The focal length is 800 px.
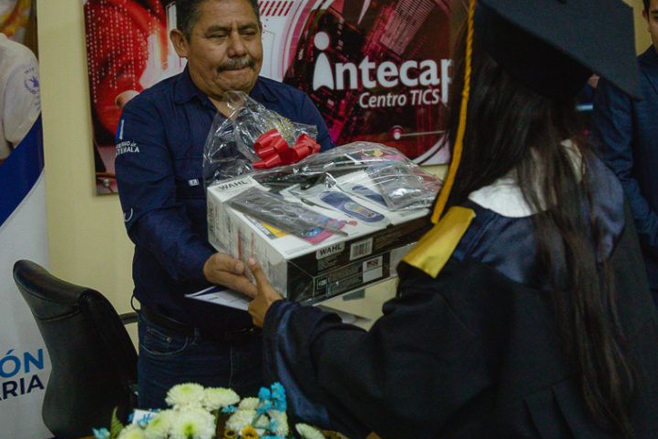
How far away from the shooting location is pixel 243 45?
1971 mm

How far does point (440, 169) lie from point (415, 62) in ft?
1.86

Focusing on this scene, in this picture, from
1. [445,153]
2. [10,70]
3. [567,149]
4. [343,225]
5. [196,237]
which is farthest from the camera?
[445,153]

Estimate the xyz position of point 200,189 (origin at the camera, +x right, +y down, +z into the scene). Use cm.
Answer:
(-31, -7, 198)

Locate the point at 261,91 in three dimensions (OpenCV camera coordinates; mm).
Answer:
(-178, -337, 2112)

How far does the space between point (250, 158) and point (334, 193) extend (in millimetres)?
270

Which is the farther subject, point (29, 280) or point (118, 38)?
point (118, 38)

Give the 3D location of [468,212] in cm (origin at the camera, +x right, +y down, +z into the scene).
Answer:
(19, -1, 111)

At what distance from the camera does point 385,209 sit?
154cm

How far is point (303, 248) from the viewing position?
1.39 meters

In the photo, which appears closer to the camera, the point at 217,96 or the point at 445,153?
the point at 217,96

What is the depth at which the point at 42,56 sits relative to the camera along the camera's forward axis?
10.4ft

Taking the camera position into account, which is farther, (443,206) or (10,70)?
(10,70)

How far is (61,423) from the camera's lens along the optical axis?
2.18 meters

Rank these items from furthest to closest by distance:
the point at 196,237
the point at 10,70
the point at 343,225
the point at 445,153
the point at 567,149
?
the point at 445,153 → the point at 10,70 → the point at 196,237 → the point at 343,225 → the point at 567,149

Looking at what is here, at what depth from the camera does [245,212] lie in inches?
59.2

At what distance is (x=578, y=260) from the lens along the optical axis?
1.08m

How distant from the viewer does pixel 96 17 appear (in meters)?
3.16

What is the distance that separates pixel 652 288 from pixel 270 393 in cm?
212

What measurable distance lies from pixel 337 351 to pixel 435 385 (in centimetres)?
18

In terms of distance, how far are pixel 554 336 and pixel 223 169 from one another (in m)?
0.90

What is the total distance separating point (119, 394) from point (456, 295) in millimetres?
1267

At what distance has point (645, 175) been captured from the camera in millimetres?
2889
